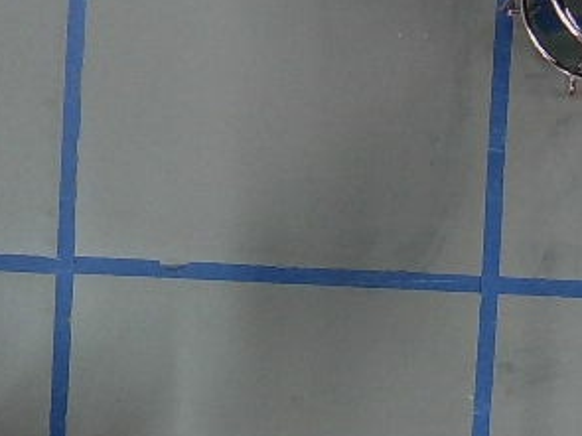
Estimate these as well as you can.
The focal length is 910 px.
estimated 3D distance, the spot at (221, 139) to the spot at (0, 237):
14 centimeters
estimated depth of the spot at (506, 292):
52 centimeters
the spot at (515, 227) ↔ the spot at (316, 212) distance:
11 centimeters
the spot at (316, 212) distance from viewpoint:
52 centimeters
the spot at (77, 429) ↔ the spot at (577, 160) distance:
33 centimeters
the spot at (515, 227) depth value:
52 centimeters
depth to the spot at (0, 237):
54 centimeters
